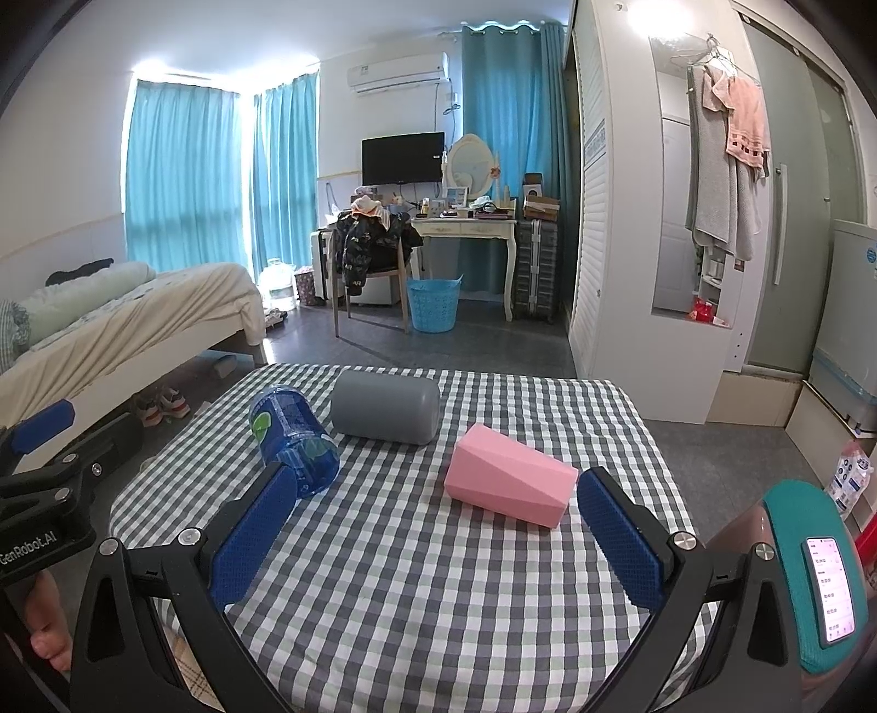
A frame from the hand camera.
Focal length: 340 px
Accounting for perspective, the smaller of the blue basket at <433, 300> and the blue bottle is the blue bottle.
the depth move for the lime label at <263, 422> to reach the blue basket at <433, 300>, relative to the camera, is farther
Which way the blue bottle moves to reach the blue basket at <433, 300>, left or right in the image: right.
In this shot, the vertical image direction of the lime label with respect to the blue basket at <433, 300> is down.
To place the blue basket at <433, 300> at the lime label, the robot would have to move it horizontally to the left in the image.
